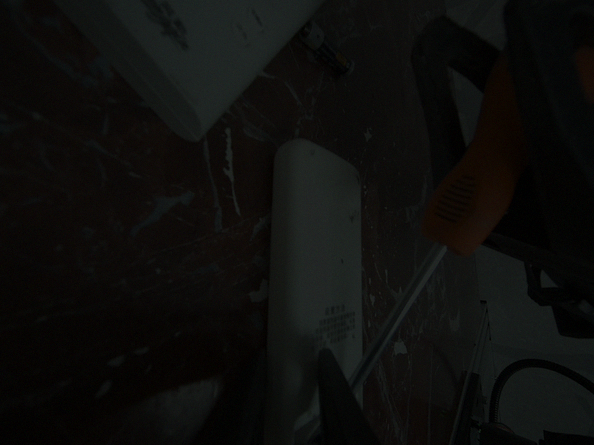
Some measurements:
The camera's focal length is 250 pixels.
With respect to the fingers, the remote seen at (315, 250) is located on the right.
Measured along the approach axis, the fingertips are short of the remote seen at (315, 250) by 0.024 m.
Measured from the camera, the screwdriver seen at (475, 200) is 0.084 m away.
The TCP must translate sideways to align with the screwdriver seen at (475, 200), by 0.064 m right.
